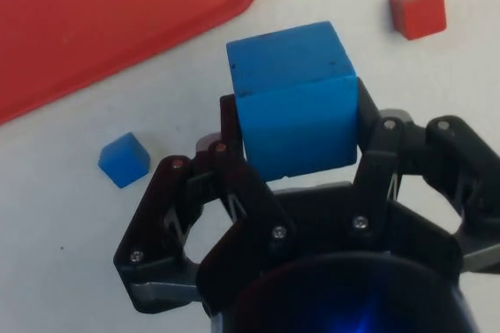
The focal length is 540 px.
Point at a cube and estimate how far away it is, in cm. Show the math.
Pixel: (416, 5)
Edges: (393, 18), (443, 3)
Apparent size = √((443 − 393)² + (18 − 3)²) = 52 px
True size ≈ 3.6 cm
Distance from the camera = focal length × true size / apparent size = 540 × 3.6 / 52 = 37.4 cm
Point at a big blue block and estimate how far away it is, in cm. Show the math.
Pixel: (312, 117)
Edges: (238, 112), (357, 89)
Apparent size = √((357 − 238)² + (112 − 89)²) = 121 px
True size ≈ 4.3 cm
Distance from the camera = focal length × true size / apparent size = 540 × 4.3 / 121 = 19.2 cm
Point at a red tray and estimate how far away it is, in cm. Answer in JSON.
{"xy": [29, 31], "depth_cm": 39.8}
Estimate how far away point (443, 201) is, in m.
0.496
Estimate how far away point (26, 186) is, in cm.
47.5
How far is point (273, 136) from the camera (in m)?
0.204
